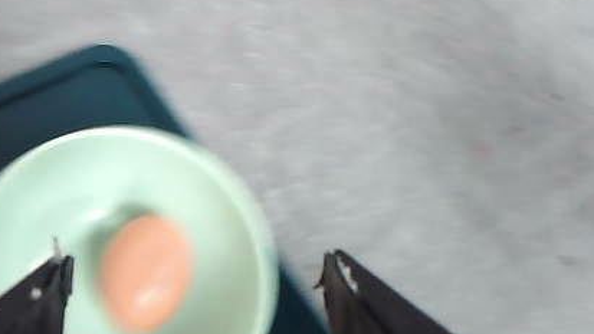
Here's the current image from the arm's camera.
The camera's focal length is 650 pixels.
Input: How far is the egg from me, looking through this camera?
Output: Roughly 332 millimetres.
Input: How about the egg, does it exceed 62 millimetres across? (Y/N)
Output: N.
